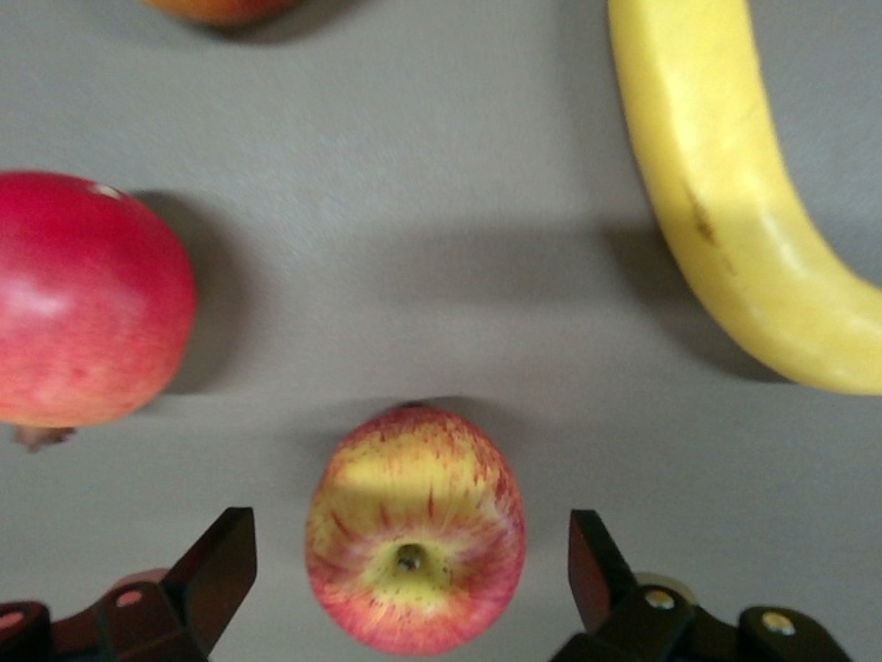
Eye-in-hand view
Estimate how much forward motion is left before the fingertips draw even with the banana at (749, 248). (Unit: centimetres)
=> about 0.7 cm
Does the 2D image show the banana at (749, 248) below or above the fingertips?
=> above
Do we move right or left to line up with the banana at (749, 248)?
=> right
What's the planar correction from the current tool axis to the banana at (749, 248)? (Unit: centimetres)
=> right by 10.4 cm and up by 8.9 cm
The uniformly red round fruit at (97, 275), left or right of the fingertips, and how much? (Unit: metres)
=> left by 0.084 m
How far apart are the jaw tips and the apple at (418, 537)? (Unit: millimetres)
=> about 8 mm
